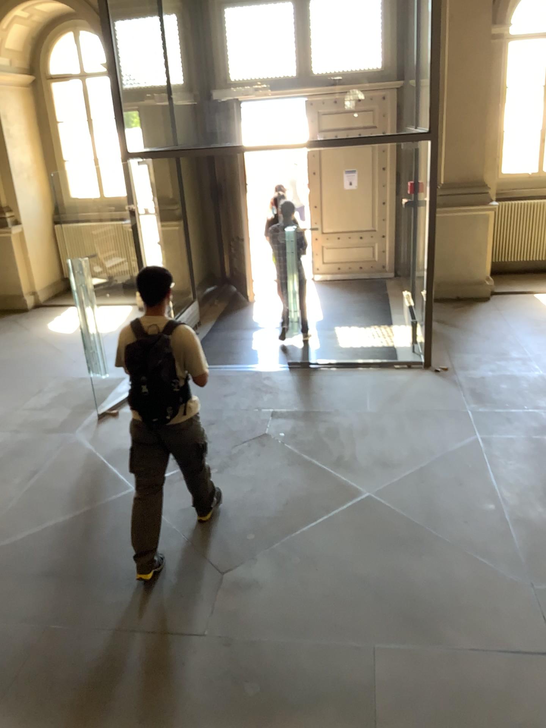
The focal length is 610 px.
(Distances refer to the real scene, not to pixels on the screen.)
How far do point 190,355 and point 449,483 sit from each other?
218cm

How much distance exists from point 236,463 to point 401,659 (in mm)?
2257

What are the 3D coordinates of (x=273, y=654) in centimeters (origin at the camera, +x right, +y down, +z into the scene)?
(1, 152, 311)

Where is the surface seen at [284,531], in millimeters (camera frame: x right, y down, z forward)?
(84, 1167, 4047)

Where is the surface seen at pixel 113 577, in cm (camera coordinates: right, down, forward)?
(-96, 135, 372)

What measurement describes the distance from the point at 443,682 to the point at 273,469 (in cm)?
221

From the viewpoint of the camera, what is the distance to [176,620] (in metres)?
3.36

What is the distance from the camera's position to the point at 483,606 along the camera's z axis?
3316 mm

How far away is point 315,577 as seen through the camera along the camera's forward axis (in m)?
3.61

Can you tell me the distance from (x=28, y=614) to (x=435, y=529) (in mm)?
2519

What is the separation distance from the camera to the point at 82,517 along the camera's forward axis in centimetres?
432

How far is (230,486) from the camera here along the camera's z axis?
4.64m

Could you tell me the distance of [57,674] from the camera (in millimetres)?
3076

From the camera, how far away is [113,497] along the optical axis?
4574 mm

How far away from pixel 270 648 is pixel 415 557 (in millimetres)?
1093

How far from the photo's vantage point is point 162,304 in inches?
138

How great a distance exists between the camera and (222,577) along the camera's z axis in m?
3.66
